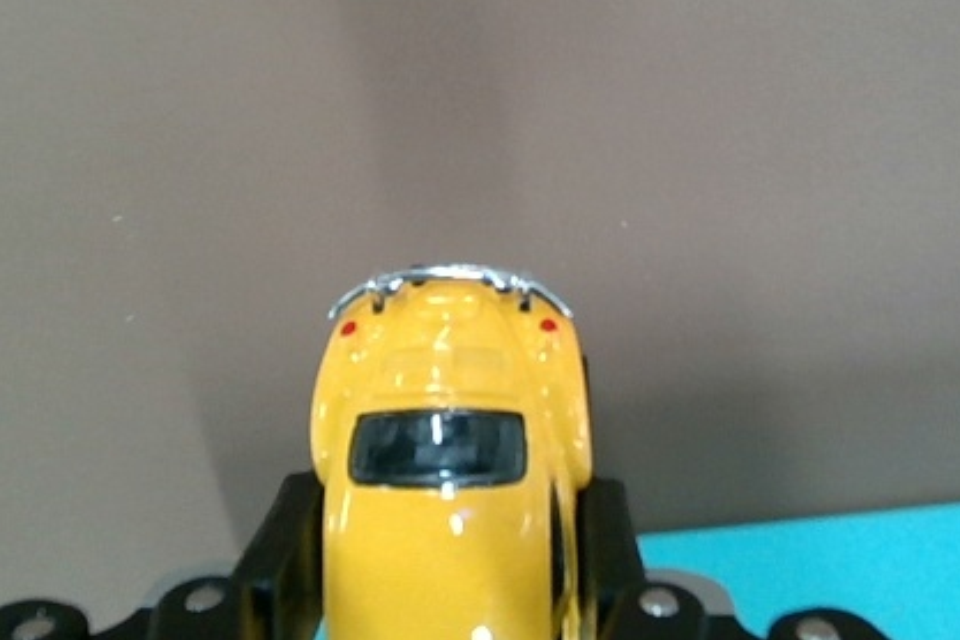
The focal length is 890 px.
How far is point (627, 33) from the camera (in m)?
0.298
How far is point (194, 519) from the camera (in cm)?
37.5
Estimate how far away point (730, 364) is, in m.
0.310
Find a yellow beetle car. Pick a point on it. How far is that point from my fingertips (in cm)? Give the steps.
Where the fingertips would meet: pixel (460, 528), depth ≈ 16.4 cm
Yellow beetle car: pixel (450, 436), depth ≈ 13.6 cm
Ahead = object depth - fingertip depth = 13.6 - 16.4 = -2.8 cm
Right of the fingertips ≈ 0.0 cm
Down from the fingertips ≈ -2.4 cm
Straight-line distance = √(ahead² + right² + down²) = √((-2.8)² + 0.0² + (-2.4)²) = 3.7 cm
